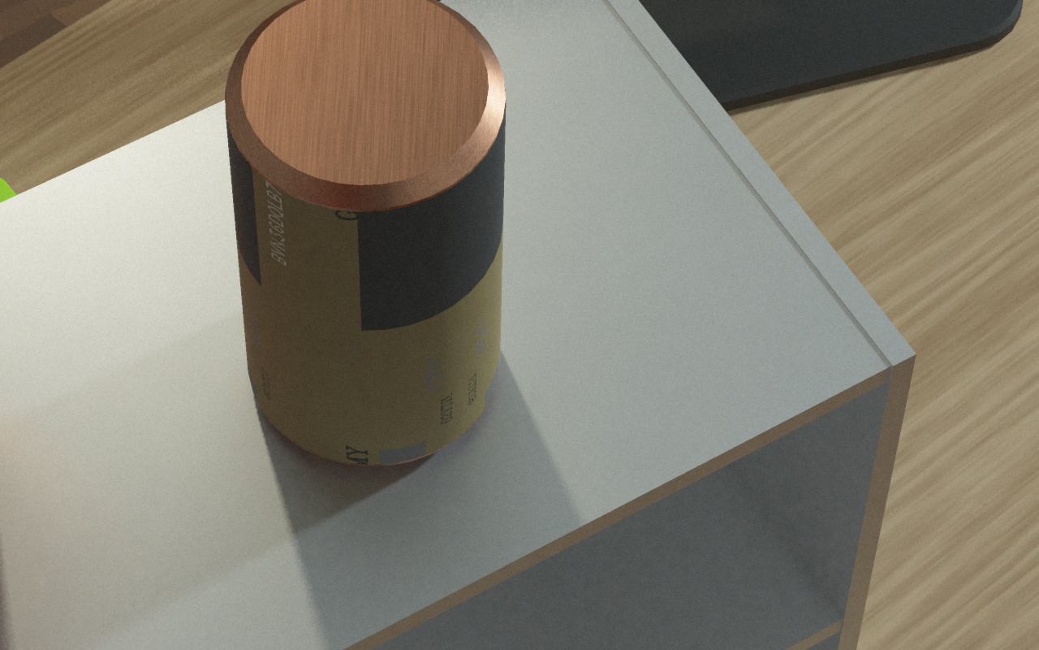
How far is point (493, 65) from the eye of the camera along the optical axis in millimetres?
832

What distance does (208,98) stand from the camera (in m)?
1.331

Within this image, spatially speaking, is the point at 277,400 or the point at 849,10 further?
the point at 849,10

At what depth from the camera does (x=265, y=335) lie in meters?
0.878

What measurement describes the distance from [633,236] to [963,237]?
37.3 centimetres

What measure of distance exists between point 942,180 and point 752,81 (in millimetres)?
81

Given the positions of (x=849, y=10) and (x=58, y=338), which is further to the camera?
(x=849, y=10)

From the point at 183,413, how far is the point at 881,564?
0.377 metres

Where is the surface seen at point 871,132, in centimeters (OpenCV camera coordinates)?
(13.2, -7.3, 132.7)

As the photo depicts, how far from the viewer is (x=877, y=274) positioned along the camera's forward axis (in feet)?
4.237

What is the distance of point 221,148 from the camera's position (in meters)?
0.966

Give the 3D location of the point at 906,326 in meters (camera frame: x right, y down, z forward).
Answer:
(0.140, 0.000, 1.279)

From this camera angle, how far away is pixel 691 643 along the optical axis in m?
1.041

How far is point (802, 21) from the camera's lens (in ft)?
4.406

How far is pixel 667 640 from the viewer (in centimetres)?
104.1

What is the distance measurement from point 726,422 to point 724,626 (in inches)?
5.49

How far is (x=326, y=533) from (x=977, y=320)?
0.441 meters

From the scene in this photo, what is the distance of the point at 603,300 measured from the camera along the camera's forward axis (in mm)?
941

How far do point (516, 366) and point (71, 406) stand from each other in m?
0.117

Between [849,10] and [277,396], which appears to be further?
[849,10]

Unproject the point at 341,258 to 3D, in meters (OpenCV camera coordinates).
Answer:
(-0.042, -0.016, 0.828)
